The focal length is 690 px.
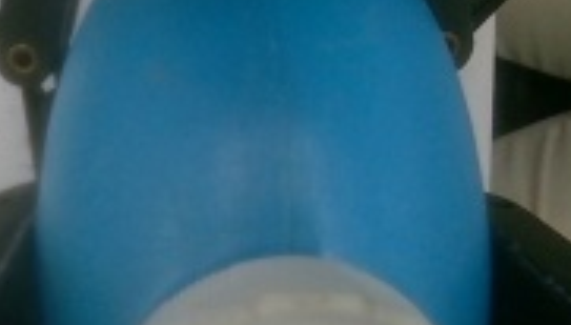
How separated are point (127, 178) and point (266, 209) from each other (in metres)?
0.019

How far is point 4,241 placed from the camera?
80mm

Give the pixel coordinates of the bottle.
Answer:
[260,127]

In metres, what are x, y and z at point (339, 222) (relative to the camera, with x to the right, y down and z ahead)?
(0.006, 0.008, 0.089)

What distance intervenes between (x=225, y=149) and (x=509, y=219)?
4.0cm

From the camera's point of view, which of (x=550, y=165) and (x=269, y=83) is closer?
(x=269, y=83)

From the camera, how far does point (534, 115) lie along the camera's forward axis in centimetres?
52.1

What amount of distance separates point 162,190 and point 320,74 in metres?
0.027

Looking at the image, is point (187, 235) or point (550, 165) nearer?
point (187, 235)

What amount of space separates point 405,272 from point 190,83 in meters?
0.039

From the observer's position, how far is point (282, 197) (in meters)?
0.088

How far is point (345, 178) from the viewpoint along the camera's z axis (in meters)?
0.092

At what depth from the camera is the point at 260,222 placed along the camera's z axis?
0.087 meters

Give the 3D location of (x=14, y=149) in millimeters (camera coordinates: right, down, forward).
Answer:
(-108, -5, 261)

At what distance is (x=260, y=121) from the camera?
9.2 cm

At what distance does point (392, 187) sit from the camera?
3.75 inches

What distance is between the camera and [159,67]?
0.097m
